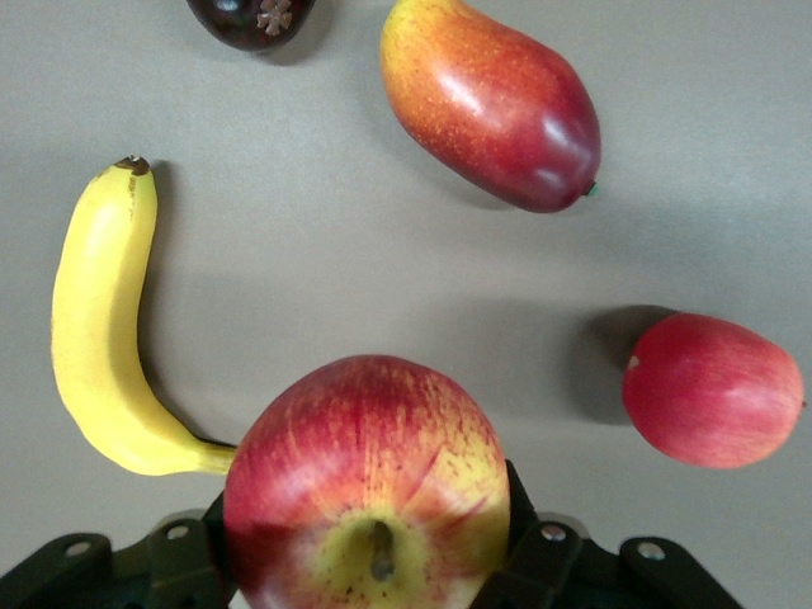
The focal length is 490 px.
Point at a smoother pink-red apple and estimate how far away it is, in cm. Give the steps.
Position in the image: (713, 392)
Edge pixels: (678, 459), (744, 328)
Size in the image = √((744 - 678)² + (459 - 328)²) = 147 px
Physical size ≈ 7.2 cm
Depth = focal length × physical size / size in the image = 490 × 7.2 / 147 = 24.0 cm
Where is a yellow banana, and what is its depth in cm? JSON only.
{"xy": [95, 330], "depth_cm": 26.4}
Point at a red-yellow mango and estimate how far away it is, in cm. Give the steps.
Position in the image: (489, 100)
Edge pixels: (380, 43), (599, 165)
Size in the image = √((599 - 380)² + (165 - 43)²) = 251 px
Physical size ≈ 11.4 cm
Depth = focal length × physical size / size in the image = 490 × 11.4 / 251 = 22.3 cm
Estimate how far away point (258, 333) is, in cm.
29.7
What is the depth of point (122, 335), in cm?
27.7
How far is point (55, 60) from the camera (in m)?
0.263
